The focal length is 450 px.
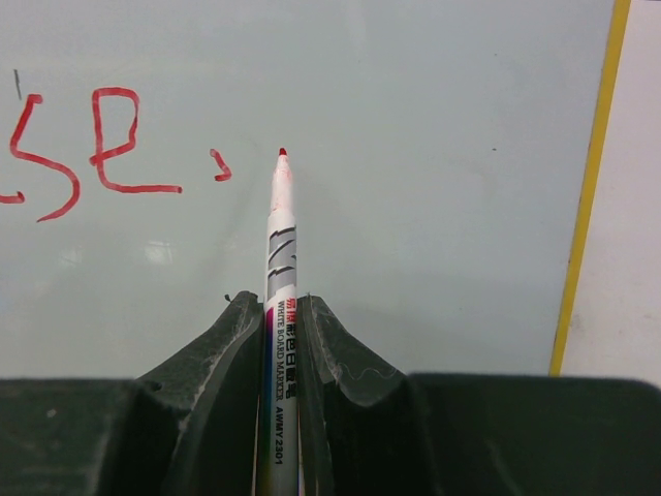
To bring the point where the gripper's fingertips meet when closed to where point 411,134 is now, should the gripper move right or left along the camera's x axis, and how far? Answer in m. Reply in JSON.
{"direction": "right", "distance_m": 0.052}

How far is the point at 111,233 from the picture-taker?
7.58 inches

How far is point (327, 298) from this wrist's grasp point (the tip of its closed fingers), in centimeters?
7.7

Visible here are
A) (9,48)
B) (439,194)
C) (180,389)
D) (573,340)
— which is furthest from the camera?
(573,340)

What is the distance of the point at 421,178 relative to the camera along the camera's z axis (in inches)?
8.17

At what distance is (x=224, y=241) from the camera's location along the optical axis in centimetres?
20.3

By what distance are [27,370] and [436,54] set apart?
245 millimetres

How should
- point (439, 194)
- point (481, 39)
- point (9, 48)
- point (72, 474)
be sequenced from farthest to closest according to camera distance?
point (439, 194)
point (481, 39)
point (9, 48)
point (72, 474)

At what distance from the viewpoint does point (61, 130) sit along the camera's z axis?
0.17 meters

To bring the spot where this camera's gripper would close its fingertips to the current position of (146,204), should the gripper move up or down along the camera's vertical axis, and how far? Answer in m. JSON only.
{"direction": "up", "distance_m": 0.037}

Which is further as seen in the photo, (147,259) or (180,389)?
(147,259)

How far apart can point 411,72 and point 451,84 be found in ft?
0.06

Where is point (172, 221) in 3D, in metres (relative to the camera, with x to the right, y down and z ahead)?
(-0.071, -0.012, 0.195)

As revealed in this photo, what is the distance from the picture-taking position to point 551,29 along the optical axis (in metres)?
0.19

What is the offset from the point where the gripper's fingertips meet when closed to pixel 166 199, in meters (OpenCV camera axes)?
(-0.055, -0.039, 0.043)

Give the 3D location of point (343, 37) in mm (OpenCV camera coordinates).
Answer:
(5, -83, 178)

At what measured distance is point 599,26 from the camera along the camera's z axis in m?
0.20

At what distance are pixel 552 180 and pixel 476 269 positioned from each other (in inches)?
2.12

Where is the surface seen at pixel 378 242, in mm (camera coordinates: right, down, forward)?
(22, -3, 216)

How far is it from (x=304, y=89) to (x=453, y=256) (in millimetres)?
108

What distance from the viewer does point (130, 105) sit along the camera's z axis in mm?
174

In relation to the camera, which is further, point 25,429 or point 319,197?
point 319,197

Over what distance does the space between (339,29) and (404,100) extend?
0.04 metres

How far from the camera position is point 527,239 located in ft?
0.75

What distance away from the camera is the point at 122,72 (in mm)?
169
